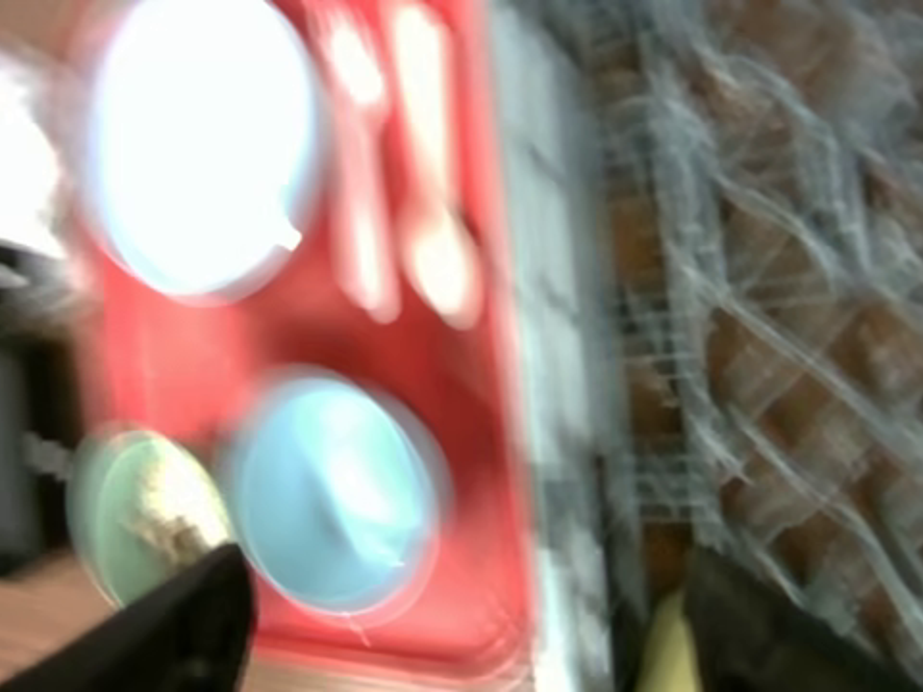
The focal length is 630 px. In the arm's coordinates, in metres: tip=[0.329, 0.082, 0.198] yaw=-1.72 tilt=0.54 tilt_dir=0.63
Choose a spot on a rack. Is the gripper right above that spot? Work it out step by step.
Rack: pixel (822, 289)
Spot straight below the gripper: (642, 400)
Gap right in the picture ~ 0.070 m
Gap up in the picture ~ 0.049 m
Picture right, in the arm's axes = (cos(yaw), sin(yaw)) = (cos(-1.72), sin(-1.72)) = (-0.149, -0.989)
Picture up, in the arm's axes = (-sin(yaw), cos(yaw)) = (0.989, -0.149)
Move = gap right * picture right + gap up * picture up = 0.070 * (-0.149, -0.989) + 0.049 * (0.989, -0.149) = (0.038, -0.077) m
New position = tip + move = (0.329, 0.082) + (0.038, -0.077) = (0.367, 0.005) m
Distance to move = sqrt(0.038**2 + (-0.077)**2) = 0.086 m
Lined up (within 0.02 m)? 0.086 >= 0.02, so no
